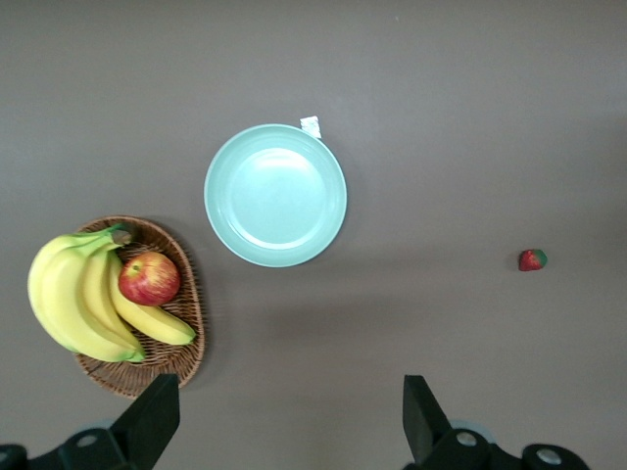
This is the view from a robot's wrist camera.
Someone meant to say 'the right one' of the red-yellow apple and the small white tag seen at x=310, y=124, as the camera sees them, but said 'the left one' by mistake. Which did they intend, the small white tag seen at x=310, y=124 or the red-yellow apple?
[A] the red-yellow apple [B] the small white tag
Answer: [B] the small white tag
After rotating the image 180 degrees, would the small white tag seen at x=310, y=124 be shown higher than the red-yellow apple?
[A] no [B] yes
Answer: [A] no
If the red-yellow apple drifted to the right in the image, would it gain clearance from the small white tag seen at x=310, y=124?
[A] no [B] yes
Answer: [A] no
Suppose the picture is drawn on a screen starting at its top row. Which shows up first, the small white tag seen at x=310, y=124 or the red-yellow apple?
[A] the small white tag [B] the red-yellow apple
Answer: [A] the small white tag
